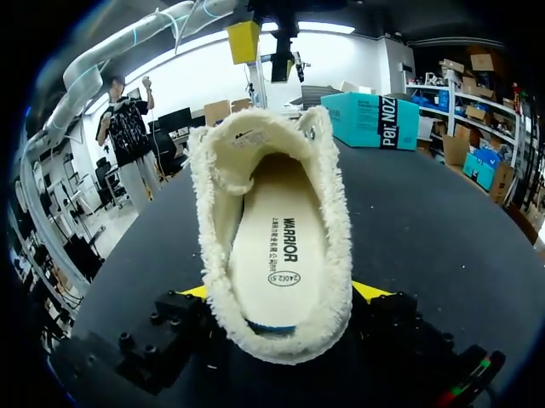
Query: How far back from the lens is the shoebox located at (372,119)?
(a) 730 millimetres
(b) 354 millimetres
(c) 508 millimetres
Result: b
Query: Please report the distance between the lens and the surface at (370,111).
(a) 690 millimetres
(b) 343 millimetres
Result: b
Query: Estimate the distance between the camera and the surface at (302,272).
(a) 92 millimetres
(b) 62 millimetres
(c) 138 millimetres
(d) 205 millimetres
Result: a
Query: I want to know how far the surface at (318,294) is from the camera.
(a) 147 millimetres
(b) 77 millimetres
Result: b
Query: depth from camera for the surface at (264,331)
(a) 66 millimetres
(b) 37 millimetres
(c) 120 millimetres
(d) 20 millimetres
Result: a
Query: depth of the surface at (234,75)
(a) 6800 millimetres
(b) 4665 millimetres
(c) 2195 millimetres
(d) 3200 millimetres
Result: c
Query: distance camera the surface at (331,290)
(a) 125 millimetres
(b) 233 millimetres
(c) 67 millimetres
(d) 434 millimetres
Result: c
